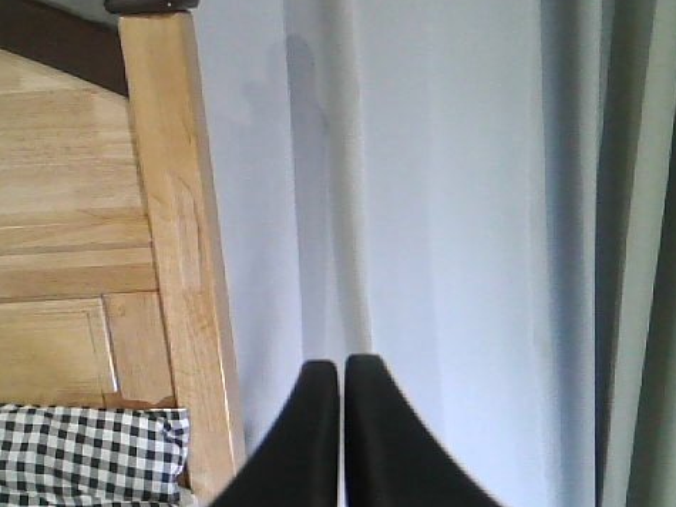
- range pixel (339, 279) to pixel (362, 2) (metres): 0.331
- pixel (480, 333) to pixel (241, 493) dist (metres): 0.850
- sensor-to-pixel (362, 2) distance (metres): 0.790
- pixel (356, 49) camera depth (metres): 0.799
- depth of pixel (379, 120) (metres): 0.822
